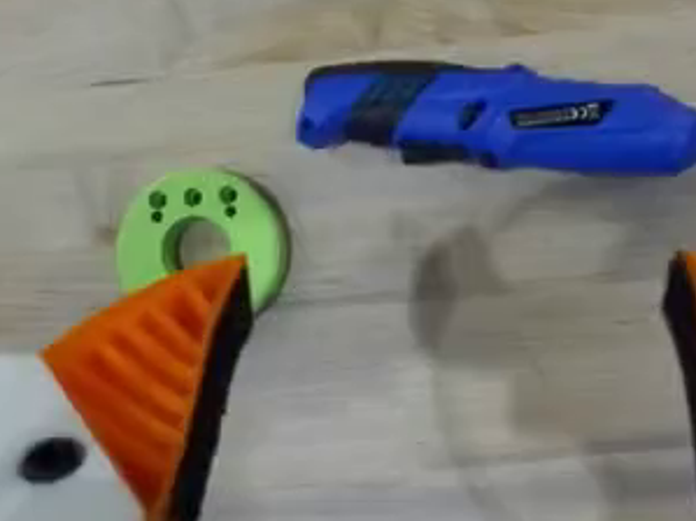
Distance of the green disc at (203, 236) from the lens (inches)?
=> Approx. 18.8 inches
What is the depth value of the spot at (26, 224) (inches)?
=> Approx. 19.8 inches
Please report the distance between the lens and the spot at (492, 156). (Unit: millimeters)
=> Approx. 382 millimeters
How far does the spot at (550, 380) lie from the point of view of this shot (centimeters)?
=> Approx. 44.2 centimeters
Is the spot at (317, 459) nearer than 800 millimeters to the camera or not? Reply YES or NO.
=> YES
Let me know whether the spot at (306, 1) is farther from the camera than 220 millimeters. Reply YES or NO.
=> YES
